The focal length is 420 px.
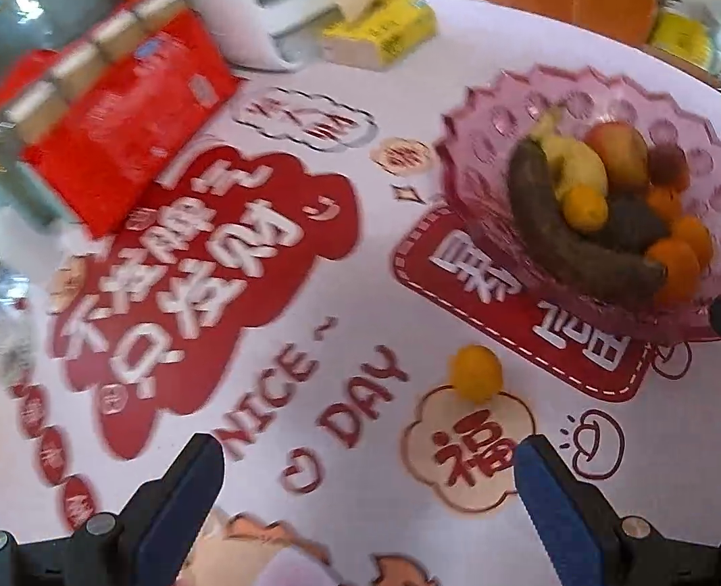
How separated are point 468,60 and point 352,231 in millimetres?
305

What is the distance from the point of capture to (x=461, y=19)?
0.525m

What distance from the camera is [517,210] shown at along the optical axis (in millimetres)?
258

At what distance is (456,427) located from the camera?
0.248m

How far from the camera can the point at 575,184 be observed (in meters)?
0.251

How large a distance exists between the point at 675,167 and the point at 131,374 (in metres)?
0.474

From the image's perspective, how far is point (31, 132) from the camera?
29.8cm

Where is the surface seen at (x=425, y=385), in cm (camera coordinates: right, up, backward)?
(4.3, -6.1, -26.7)

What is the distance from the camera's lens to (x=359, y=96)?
450 millimetres

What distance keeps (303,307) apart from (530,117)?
0.256 meters

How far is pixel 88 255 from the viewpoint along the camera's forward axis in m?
0.422

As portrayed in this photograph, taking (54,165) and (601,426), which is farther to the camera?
(54,165)

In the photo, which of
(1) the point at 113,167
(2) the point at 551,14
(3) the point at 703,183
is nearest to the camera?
(3) the point at 703,183

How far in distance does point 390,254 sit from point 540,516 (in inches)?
10.01

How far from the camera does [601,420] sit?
228 mm

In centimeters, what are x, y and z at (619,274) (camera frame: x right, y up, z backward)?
(15.0, 1.4, -20.8)

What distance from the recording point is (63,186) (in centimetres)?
35.2

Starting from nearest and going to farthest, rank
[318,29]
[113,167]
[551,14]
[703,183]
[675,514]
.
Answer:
[675,514] → [703,183] → [113,167] → [318,29] → [551,14]

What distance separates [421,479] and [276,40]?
51.9 cm

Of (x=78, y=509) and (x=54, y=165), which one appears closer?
(x=78, y=509)

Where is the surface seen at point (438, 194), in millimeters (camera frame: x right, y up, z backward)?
(67, 85, -347)

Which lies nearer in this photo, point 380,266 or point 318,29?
point 380,266

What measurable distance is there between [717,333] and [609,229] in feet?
0.449
